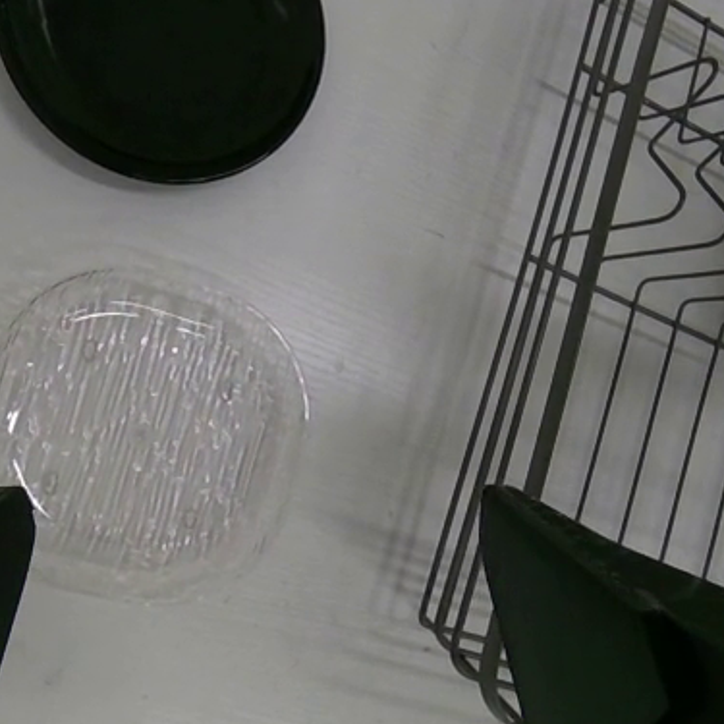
Sweeping your eyes across from the right edge, would the rack at pixel [632, 408] be seen after or before the midpoint?
before
If the photo were rotated 360 degrees, which side would the black plate at pixel [172, 60] end up on, right or left?
left
With the gripper at the image centre, which of its sides is more likely to bump the rack at pixel [632, 408], right or left?
right
